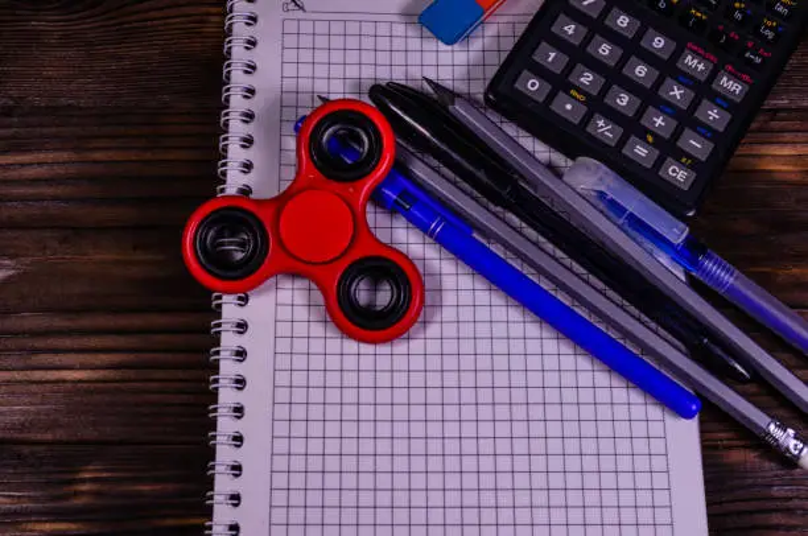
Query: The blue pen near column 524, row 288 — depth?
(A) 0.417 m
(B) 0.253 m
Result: (A)
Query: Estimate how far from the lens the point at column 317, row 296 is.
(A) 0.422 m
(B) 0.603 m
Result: (A)
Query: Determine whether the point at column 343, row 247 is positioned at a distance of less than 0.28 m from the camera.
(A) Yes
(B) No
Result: (B)
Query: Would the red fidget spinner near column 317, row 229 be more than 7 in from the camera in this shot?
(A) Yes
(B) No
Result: (A)
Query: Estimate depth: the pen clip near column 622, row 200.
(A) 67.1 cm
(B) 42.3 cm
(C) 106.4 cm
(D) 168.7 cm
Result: (B)
